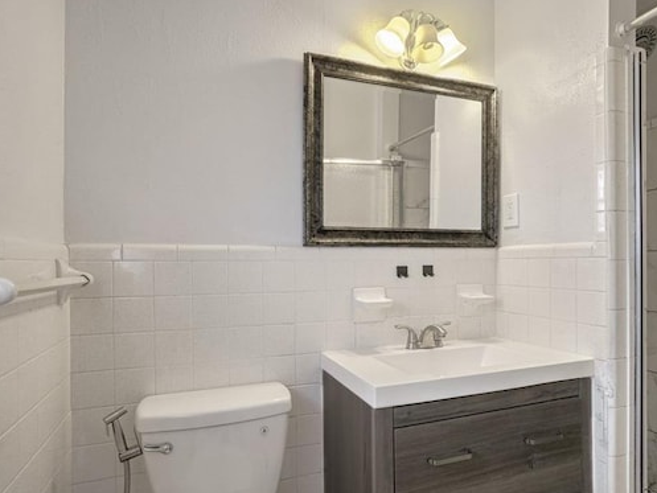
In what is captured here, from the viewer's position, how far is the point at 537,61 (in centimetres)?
162

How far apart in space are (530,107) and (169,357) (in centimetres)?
162

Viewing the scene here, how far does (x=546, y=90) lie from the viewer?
1.56 m

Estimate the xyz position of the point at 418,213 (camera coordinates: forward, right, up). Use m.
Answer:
(1.68, 0.36, 0.13)

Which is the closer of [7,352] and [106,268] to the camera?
[7,352]

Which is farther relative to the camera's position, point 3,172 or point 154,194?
point 154,194

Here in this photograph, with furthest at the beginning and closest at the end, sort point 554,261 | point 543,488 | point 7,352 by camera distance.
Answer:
point 554,261 > point 543,488 > point 7,352

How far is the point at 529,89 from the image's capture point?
5.40ft

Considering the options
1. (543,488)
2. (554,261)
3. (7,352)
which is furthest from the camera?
(554,261)

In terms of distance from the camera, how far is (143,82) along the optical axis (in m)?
1.43

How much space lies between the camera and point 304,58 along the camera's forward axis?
1567mm

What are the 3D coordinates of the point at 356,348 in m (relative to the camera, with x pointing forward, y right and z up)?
(1.59, 0.11, -0.39)

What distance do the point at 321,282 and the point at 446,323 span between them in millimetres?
542

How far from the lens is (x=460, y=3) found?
181cm

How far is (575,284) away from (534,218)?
32 cm

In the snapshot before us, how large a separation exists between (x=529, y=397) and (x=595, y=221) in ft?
2.00

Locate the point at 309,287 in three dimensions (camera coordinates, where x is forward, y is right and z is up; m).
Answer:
(1.56, -0.06, -0.15)

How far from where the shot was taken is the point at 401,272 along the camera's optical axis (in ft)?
5.44

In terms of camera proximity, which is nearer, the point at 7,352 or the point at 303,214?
the point at 7,352

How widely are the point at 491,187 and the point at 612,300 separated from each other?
2.23 feet

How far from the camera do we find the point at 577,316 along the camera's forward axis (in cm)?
139

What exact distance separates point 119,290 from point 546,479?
1469mm

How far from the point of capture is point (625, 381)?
1288mm
